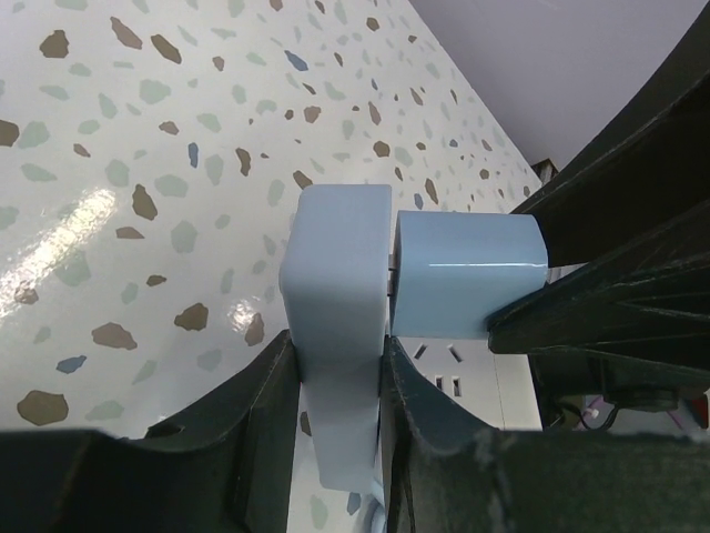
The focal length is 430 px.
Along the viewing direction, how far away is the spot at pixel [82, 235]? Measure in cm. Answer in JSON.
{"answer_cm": 21.5}

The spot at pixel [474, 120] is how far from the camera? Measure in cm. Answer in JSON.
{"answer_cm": 50.4}

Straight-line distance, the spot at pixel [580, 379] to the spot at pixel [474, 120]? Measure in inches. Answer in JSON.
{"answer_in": 12.0}

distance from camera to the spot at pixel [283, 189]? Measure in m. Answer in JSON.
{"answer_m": 0.302}

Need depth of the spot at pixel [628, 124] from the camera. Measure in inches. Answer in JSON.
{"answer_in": 5.0}

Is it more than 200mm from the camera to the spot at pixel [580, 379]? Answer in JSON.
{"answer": true}

